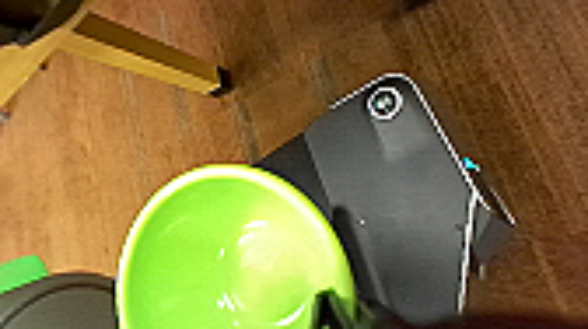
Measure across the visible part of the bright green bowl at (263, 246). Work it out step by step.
Physical size ≈ 10.3 cm
Endpoints: (127, 246), (337, 246)
Apparent size = 337 - 127 = 210 px
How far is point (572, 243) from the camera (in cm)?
62.8
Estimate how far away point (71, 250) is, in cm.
175.3
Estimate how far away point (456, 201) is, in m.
0.458
